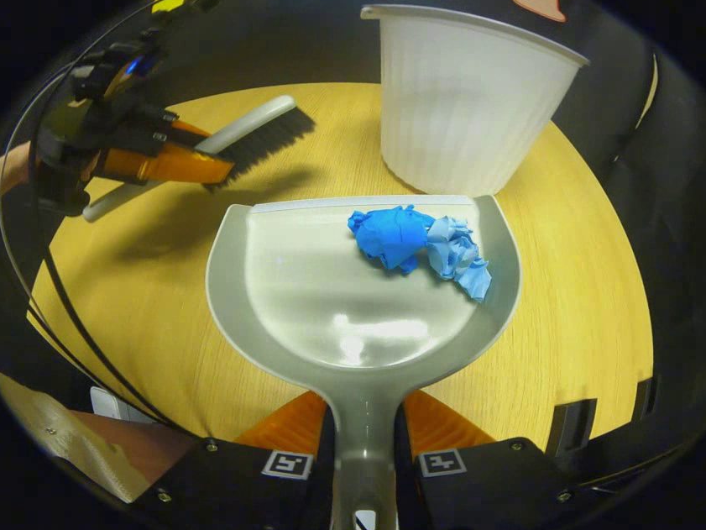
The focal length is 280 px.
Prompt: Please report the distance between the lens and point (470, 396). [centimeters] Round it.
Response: Approx. 14 centimeters.

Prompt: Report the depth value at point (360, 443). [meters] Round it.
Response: Approx. 0.10 meters.

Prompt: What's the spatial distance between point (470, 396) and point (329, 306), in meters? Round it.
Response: Approx. 0.11 meters.

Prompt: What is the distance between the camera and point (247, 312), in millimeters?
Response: Approx. 164 millimeters.

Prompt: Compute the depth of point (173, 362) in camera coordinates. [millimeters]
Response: Approx. 158 millimeters.

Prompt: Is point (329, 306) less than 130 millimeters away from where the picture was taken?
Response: No.

